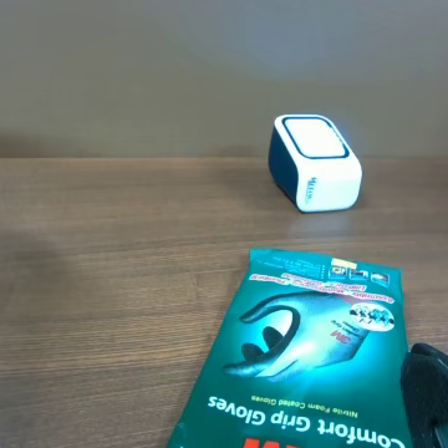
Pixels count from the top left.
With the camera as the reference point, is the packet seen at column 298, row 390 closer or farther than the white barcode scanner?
Closer.
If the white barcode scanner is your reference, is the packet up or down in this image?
Down.
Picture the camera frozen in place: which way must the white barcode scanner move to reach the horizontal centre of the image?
Left.
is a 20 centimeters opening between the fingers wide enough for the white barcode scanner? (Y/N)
Y.
